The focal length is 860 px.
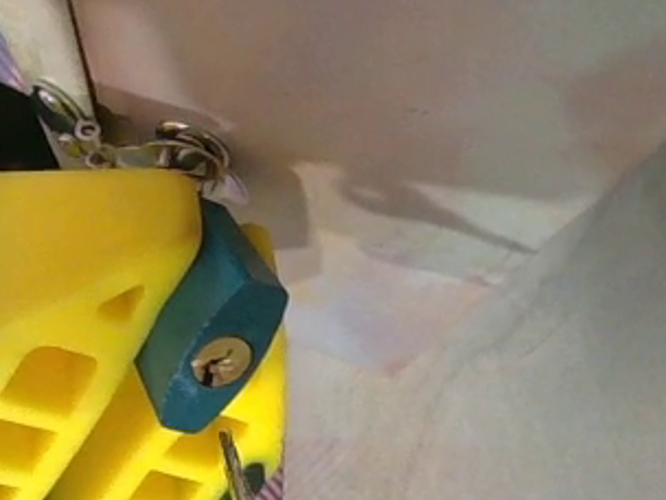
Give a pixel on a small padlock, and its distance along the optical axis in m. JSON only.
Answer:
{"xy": [213, 310], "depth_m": 0.109}

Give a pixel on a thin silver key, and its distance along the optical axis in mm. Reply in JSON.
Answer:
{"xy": [235, 474], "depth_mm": 130}

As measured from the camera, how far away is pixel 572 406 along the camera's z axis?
260 mm

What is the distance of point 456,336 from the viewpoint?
1.141ft

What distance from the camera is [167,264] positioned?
11.3 cm

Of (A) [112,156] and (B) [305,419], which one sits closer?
(A) [112,156]

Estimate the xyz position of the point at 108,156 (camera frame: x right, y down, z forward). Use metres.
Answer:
(-0.038, -0.016, 0.143)

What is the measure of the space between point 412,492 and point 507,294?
4.58 inches

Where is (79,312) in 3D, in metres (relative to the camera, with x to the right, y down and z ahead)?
(-0.033, 0.008, 0.110)

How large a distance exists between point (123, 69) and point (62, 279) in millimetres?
32

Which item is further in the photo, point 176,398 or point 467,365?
point 467,365

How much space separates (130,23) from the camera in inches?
4.38

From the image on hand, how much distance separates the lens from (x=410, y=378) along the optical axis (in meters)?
0.395

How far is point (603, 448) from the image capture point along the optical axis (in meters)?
0.242

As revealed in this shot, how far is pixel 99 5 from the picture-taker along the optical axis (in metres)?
0.109

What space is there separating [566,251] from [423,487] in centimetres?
14.2

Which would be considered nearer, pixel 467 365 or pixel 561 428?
pixel 561 428

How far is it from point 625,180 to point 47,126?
6.46 inches

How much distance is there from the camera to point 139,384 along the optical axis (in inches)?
4.86
